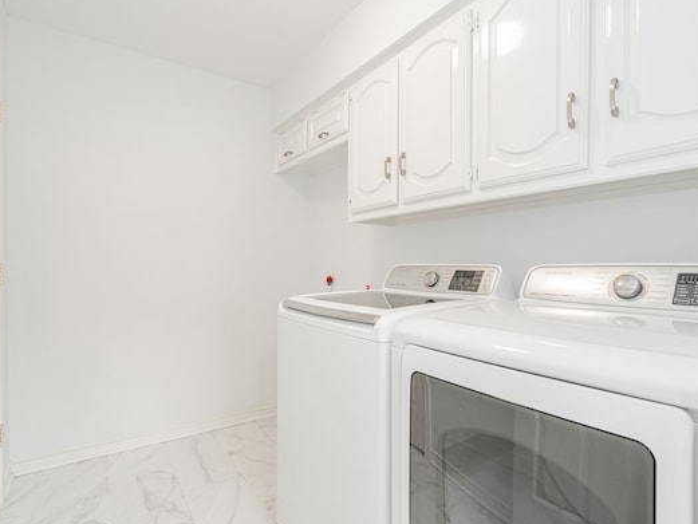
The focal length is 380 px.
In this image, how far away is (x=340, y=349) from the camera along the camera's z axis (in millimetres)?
1186

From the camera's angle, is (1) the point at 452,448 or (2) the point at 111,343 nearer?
(1) the point at 452,448

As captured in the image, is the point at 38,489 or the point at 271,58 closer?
the point at 38,489

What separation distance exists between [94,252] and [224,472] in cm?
153

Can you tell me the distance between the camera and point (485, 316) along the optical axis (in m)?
1.01

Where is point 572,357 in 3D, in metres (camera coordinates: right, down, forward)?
(0.40, 0.17, 0.67)

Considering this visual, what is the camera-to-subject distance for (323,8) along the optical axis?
202 cm

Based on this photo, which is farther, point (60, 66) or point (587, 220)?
point (60, 66)

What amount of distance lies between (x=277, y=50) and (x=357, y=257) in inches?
55.9

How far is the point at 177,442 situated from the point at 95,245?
137cm

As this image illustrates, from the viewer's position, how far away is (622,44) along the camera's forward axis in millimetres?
1036

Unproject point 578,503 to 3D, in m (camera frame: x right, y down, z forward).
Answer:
(0.42, 0.44, 0.68)

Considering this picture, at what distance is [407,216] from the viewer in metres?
2.02

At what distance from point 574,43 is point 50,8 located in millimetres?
2519

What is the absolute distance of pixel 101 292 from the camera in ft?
7.70

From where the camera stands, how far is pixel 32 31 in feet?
7.07

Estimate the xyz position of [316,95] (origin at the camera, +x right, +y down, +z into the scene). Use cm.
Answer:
(-19, -101, 232)

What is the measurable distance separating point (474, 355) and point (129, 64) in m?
2.74

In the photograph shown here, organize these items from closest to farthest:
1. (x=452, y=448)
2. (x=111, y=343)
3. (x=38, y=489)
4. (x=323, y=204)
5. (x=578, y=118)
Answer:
(x=452, y=448) → (x=578, y=118) → (x=38, y=489) → (x=111, y=343) → (x=323, y=204)

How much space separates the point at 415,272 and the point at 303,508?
3.58ft

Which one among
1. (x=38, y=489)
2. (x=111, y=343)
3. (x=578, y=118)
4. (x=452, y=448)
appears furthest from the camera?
(x=111, y=343)

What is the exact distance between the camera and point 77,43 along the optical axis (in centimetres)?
228

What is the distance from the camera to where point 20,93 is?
213 centimetres
